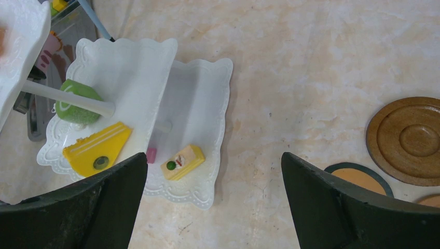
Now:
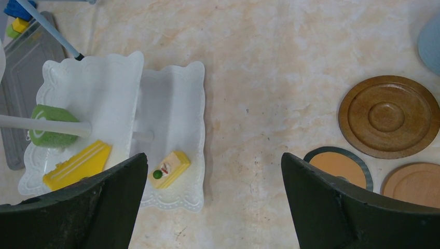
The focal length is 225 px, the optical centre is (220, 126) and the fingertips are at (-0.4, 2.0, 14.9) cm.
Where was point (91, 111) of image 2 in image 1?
[117, 93]
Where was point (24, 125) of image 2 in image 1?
[54, 95]
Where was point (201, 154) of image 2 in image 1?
[217, 152]
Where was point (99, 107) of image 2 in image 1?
[125, 89]
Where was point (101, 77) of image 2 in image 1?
[132, 61]
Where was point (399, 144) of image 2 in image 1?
[431, 172]
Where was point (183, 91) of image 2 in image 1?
[208, 86]
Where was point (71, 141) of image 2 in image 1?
[94, 119]
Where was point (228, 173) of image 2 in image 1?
[242, 174]
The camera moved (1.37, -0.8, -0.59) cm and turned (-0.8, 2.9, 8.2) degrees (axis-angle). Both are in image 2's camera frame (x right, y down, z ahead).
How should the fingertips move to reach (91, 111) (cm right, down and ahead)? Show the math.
In image 1: (117, 93)
Lens distortion: small
Corrected for the turn = (117, 93) rotated by (0.8, -2.9, -8.2) degrees = (99, 105)
Shift in x = 99 − 91 = 8 px, too small to triangulate
Estimated depth ≈ 30.3 cm
Right of the camera ≈ -17.5 cm
Down from the camera ≈ -1.9 cm
Offset = (right, down, depth) − fingertips = (-17.5, -1.9, 30.3) − (-0.4, 2.0, 14.9) = (-17.1, -3.9, 15.4) cm
Is that point where the fingertips would close? no
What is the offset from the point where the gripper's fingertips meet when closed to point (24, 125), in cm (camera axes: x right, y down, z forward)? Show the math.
In image 1: (54, 95)
Lens distortion: small
Corrected for the turn = (54, 95) rotated by (0.8, -2.9, -8.2) degrees = (32, 116)
Shift in y = 116 − 125 = -9 px, too small to triangulate
Estimated depth ≈ 23.2 cm
Right of the camera ≈ -20.5 cm
Down from the camera ≈ -0.1 cm
Offset = (right, down, depth) − fingertips = (-20.5, -0.1, 23.2) − (-0.4, 2.0, 14.9) = (-20.1, -2.1, 8.3) cm
Is that point where the fingertips would close? no
